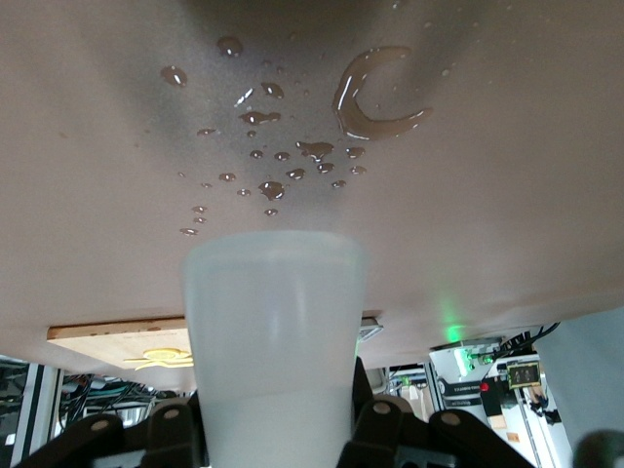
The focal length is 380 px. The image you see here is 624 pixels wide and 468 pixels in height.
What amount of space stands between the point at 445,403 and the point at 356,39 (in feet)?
4.159

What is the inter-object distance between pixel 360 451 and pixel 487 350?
129.1 cm

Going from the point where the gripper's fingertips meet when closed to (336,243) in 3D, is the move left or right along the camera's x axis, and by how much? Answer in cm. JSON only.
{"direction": "right", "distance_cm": 1.8}

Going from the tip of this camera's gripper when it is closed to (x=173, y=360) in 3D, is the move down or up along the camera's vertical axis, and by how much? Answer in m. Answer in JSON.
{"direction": "down", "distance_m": 0.169}

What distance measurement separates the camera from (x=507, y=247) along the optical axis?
1.311 ft

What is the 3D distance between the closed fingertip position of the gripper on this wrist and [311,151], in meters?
0.116

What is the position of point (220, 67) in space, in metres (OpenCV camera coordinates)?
(-0.038, -0.068, 0.152)

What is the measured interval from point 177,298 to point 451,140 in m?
0.344

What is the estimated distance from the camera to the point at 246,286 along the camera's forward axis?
11.5 centimetres

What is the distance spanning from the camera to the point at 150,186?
222mm

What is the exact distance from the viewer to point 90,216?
0.245 m

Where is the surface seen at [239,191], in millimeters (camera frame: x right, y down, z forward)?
(-47, -28, 239)

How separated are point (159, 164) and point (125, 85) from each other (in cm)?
5.5

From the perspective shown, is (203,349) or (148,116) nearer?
(203,349)

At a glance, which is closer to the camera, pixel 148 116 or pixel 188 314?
pixel 188 314

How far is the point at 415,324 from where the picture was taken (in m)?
0.784

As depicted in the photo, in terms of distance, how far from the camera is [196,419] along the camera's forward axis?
4.68 inches

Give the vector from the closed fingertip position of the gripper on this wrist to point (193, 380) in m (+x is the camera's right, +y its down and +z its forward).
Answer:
(-0.381, 0.412, 1.055)

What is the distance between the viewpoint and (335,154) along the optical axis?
0.215m

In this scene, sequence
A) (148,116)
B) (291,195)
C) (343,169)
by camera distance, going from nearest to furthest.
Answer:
(148,116) < (343,169) < (291,195)

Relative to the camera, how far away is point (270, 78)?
0.525 feet

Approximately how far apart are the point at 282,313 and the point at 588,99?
0.651 feet

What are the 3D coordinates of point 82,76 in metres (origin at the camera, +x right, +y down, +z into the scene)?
(-0.092, -0.063, 0.148)

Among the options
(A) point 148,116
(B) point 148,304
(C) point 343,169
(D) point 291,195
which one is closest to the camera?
(A) point 148,116

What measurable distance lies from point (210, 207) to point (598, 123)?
0.241 metres

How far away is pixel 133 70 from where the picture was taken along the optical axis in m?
0.149
